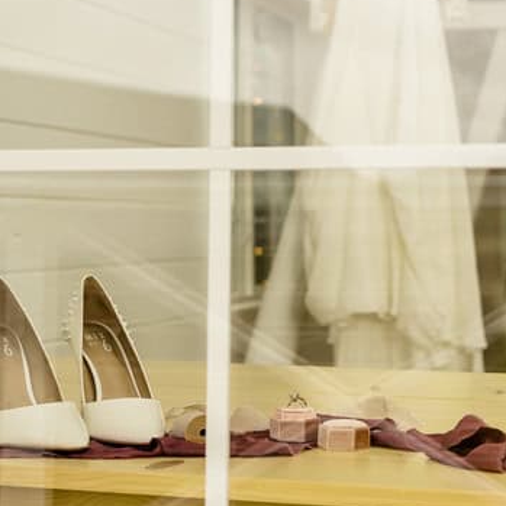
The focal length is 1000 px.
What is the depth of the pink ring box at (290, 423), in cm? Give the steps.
Edges: (269, 424), (318, 424)
True size across the line of sight: about 4.9 cm
Apparent size = 318 - 269 = 49 px
Distance from the camera = focal length * true size / apparent size = 1000 * 4.9 / 49 = 100.0 cm
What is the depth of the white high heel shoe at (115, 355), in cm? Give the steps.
Edges: (83, 277), (147, 446)
True size across the line of sight: about 19.1 cm
Apparent size = sqrt((147 - 83)^2 + (446 - 277)^2) = 181 px
Distance from the camera = focal length * true size / apparent size = 1000 * 19.1 / 181 = 105.5 cm
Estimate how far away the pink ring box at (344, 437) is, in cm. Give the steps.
Edges: (317, 435), (370, 435)
True size across the line of sight: about 5.3 cm
Apparent size = 370 - 317 = 53 px
Distance from the camera = focal length * true size / apparent size = 1000 * 5.3 / 53 = 100.0 cm
